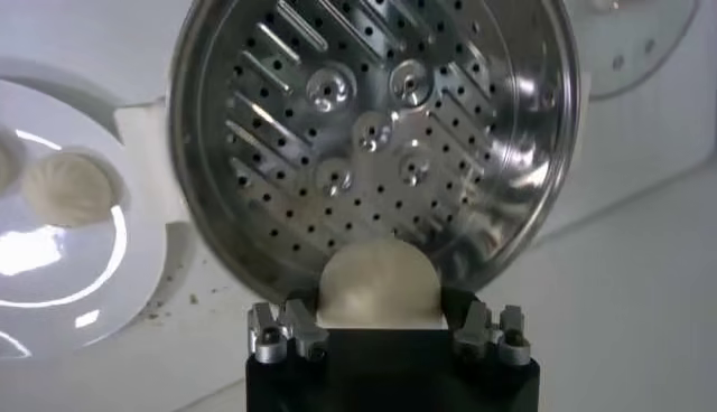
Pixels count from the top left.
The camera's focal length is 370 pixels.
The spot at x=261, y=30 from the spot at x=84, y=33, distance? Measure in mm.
227
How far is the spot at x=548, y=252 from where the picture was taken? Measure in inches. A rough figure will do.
22
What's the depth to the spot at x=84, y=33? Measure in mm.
368
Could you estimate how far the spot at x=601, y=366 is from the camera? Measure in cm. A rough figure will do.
50
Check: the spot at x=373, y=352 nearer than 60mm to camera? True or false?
false
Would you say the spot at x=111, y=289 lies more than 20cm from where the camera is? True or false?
true
